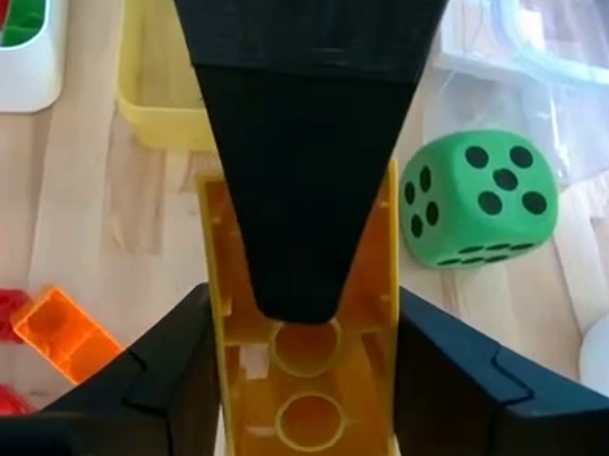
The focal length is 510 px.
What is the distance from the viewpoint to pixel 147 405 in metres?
0.059

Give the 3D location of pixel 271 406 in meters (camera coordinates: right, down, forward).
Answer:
(-0.006, 0.032, 0.092)

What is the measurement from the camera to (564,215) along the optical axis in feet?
1.447

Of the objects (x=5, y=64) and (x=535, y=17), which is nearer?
(x=5, y=64)

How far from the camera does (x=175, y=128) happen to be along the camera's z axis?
0.339 meters

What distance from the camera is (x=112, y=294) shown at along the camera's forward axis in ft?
1.086

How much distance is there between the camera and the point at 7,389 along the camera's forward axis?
0.917 ft

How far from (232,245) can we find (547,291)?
0.384 meters

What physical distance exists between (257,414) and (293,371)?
12 mm

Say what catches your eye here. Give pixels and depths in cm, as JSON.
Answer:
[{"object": "yellow block", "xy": [299, 400], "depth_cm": 9.2}, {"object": "green die", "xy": [480, 196], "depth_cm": 33.0}]

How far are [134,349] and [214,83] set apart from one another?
40mm

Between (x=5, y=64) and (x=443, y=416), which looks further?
(x=5, y=64)

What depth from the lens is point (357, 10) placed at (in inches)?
2.33

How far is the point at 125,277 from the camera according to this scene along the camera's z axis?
1.106ft

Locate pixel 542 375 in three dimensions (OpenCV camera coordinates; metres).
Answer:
(0.031, 0.020, 0.070)

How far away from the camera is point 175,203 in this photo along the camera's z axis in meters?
0.364

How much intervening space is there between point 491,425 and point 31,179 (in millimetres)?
360

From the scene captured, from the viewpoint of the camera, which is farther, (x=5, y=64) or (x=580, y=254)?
(x=580, y=254)
